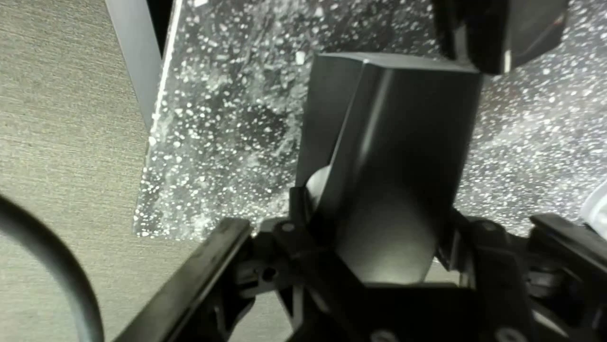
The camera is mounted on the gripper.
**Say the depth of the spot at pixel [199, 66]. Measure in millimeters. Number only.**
154

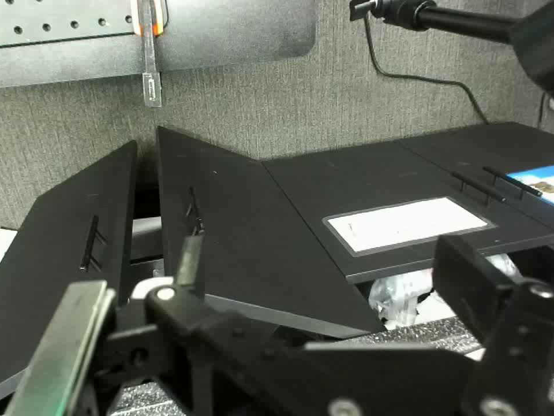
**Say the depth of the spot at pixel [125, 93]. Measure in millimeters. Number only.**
1114

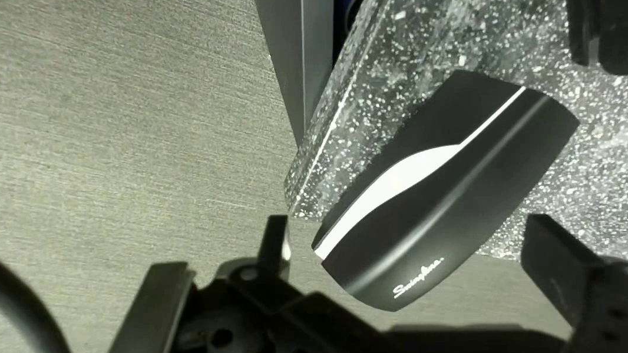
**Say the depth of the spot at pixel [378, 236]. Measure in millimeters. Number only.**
239

